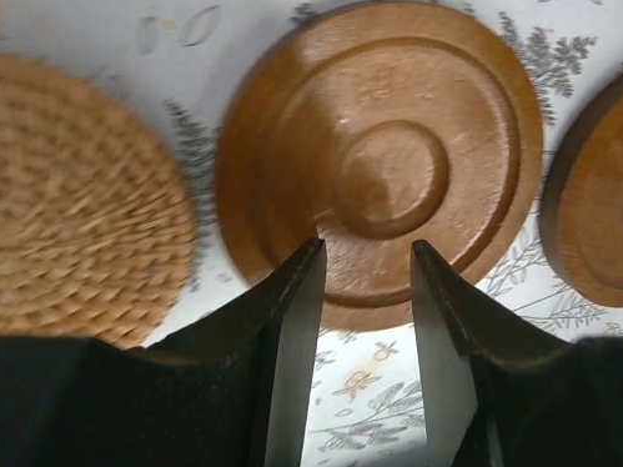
What's the straight-line gap from fingertip to the wooden disc at (383, 131)?
Options: 2.5 centimetres | 3.5 centimetres
=> 3.5 centimetres
How far left/right must the TCP travel to sit in line with the woven disc at (84, 221)?
Options: left by 7.4 centimetres | right by 7.4 centimetres
=> left by 7.4 centimetres
what depth is the woven disc at (84, 221) at
Options: 12.7 centimetres | 6.0 centimetres
=> 12.7 centimetres
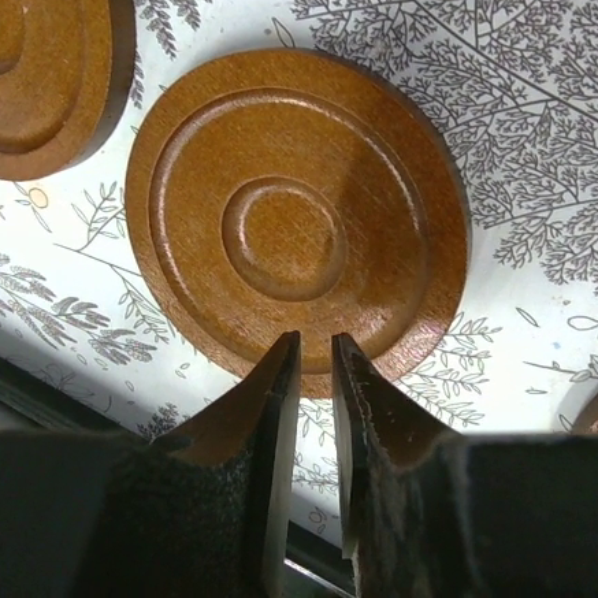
What's the straight-line gap from fingertip to the wooden disc at (293, 188)?
Options: 7.9 centimetres | 14.0 centimetres | 24.6 centimetres | 4.5 centimetres
=> 4.5 centimetres
